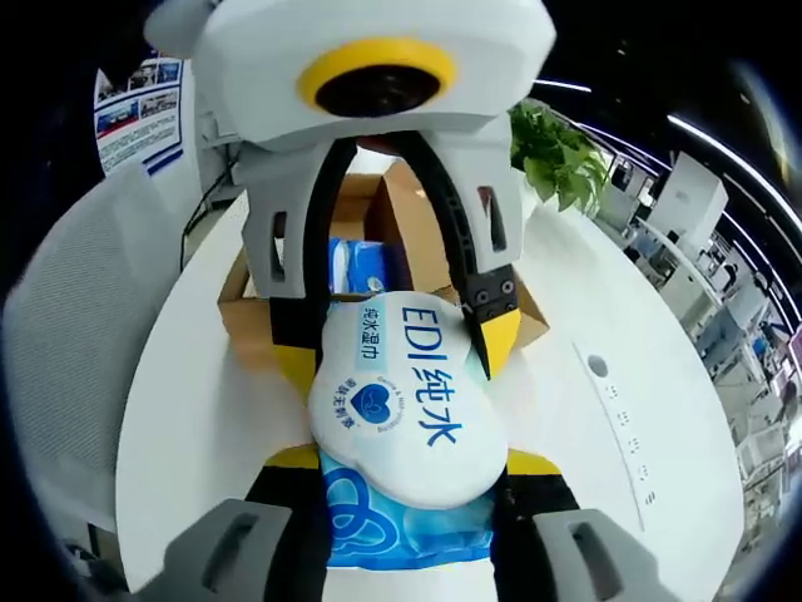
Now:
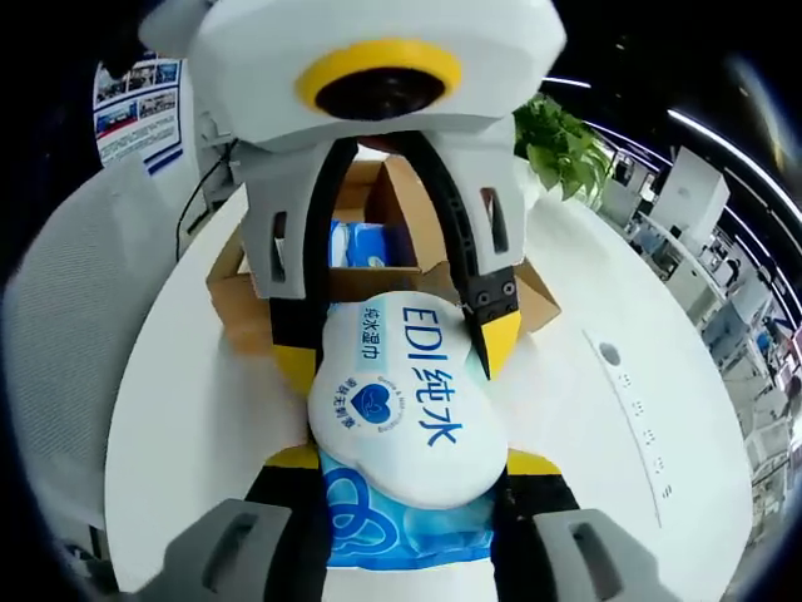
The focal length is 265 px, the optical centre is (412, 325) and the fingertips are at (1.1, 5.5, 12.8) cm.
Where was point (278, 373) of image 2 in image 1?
[281, 377]
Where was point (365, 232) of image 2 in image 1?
[364, 251]
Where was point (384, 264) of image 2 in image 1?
[383, 285]
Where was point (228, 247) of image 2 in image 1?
[236, 266]
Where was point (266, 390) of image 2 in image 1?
[268, 396]
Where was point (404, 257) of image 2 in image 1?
[401, 278]
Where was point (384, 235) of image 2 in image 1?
[382, 254]
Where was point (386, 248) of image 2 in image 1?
[385, 269]
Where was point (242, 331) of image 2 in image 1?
[249, 344]
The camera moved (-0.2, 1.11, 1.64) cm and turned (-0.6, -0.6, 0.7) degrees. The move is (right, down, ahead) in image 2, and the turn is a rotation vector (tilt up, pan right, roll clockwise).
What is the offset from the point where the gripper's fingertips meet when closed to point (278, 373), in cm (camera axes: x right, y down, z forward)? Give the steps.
Match in image 1: (281, 377)
Lens distortion: small
Without the rotation = (281, 377) rotated by (0.6, 0.6, -0.7) degrees = (285, 375)
Shift in x = 285 - 278 = 7 px, too small to triangulate
Depth by eye ≈ 20.2 cm
Right of the camera ≈ -11.4 cm
Down from the camera ≈ 4.0 cm
Offset = (right, down, depth) - fingertips = (-11.4, 4.0, 20.2) - (1.1, 5.5, 12.8) = (-12.5, -1.5, 7.4) cm
If I closed now, would that point be between the fingertips? no
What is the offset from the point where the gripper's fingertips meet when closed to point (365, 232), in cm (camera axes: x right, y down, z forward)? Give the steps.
Match in image 1: (364, 251)
Lens distortion: too large to triangulate
Depth by eye ≈ 25.3 cm
Right of the camera ≈ -4.8 cm
Down from the camera ≈ -9.4 cm
Offset = (right, down, depth) - fingertips = (-4.8, -9.4, 25.3) - (1.1, 5.5, 12.8) = (-5.9, -14.9, 12.5) cm
If I closed now, would that point be between the fingertips? no
